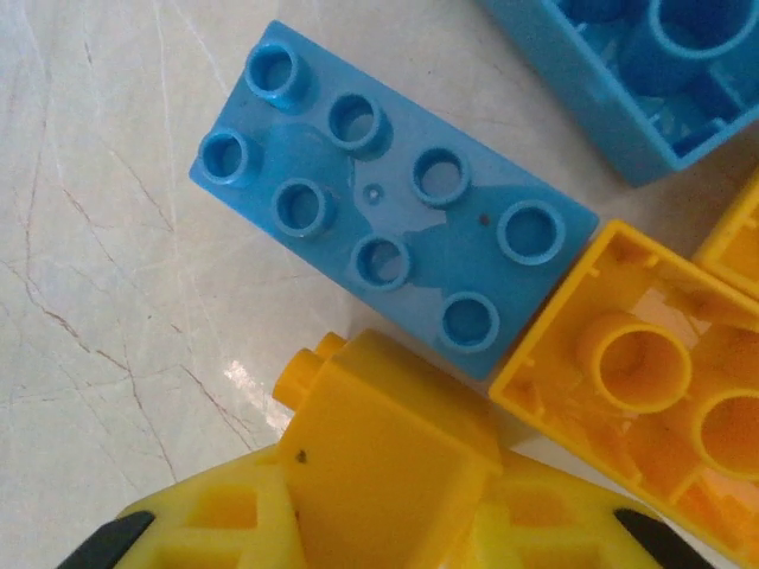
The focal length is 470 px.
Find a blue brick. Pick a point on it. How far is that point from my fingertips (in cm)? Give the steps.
Where the fingertips would meet: pixel (381, 461), depth ≈ 9.3 cm
Blue brick: pixel (399, 206), depth ≈ 7.3 cm
Forward = object depth − fingertip depth = 7.3 − 9.3 = -2.0 cm
Right of the fingertips ≈ 0.2 cm
Down from the fingertips ≈ -4.7 cm
Distance = √(forward² + right² + down²) = √((-2.0)² + 0.2² + (-4.7)²) = 5.1 cm
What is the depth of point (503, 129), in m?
0.09
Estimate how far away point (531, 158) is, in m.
0.09
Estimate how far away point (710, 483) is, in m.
0.07
